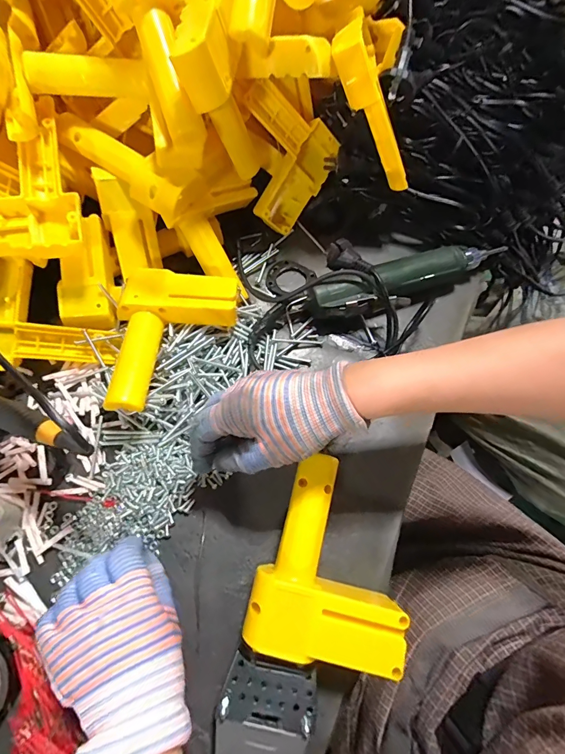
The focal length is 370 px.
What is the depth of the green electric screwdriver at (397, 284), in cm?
41.3
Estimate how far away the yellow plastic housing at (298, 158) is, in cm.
39.4
